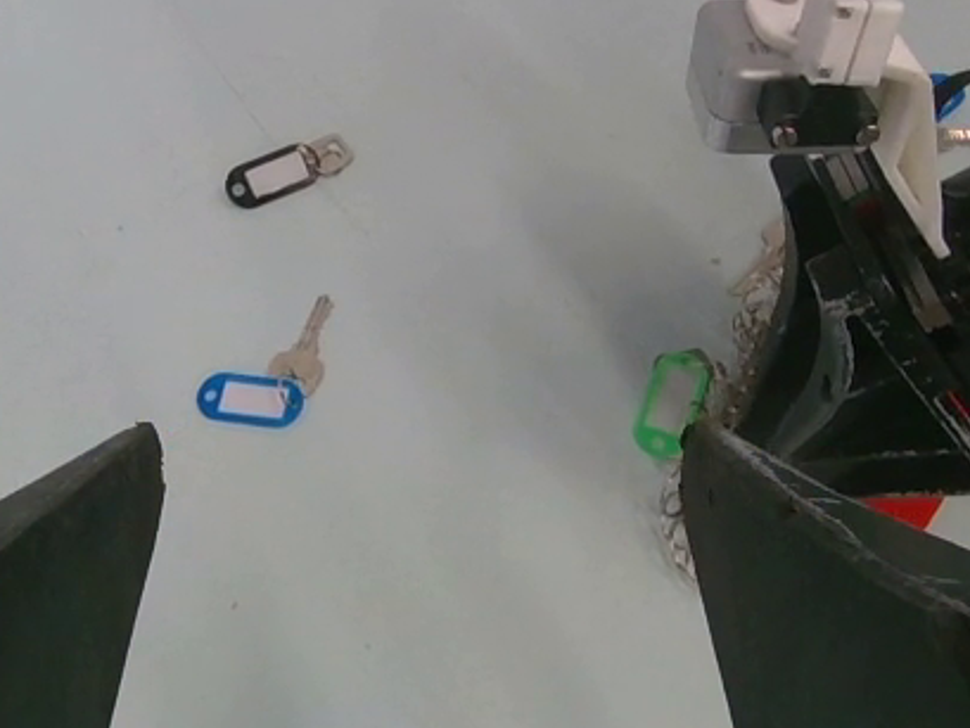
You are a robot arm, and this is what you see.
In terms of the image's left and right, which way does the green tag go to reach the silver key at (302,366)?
left
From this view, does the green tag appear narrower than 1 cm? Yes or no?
no
